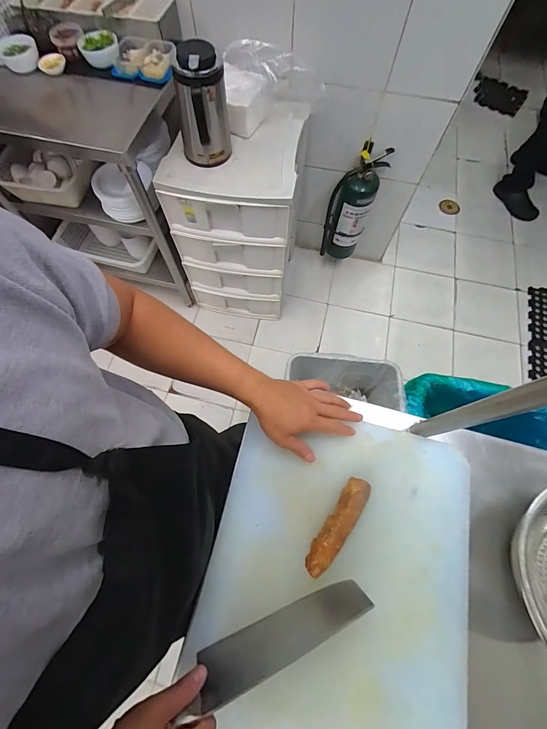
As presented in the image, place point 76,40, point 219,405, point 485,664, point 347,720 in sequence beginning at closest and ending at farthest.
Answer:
point 347,720 < point 485,664 < point 76,40 < point 219,405

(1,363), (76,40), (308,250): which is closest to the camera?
(1,363)

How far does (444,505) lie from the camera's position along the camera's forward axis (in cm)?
49.7

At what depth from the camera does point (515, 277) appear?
5.662 ft

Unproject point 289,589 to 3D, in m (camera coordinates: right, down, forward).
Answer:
(0.021, 0.299, 0.474)

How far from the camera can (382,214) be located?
4.592 feet

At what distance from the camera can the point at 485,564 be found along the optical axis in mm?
527

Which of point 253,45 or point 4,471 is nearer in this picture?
point 4,471

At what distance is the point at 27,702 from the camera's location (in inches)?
8.71

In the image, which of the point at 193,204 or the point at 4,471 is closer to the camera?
the point at 4,471

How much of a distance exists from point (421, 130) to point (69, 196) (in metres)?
1.23

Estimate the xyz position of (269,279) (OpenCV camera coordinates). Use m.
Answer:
(-0.017, -0.344, 1.269)

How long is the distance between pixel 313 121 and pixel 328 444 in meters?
1.07

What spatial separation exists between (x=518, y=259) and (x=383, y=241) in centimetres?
79.5

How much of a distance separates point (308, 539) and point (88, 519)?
1.131 feet

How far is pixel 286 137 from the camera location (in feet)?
3.41

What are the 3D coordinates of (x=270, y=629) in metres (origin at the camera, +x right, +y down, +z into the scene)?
(-0.005, 0.324, 0.440)

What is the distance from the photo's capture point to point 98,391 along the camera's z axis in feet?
0.85

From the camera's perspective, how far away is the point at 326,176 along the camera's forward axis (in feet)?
4.23

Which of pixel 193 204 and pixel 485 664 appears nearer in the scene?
pixel 485 664

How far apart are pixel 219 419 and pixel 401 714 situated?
42.64 inches

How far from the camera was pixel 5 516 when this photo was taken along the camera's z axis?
0.18 m

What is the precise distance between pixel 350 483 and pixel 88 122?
1.27 meters
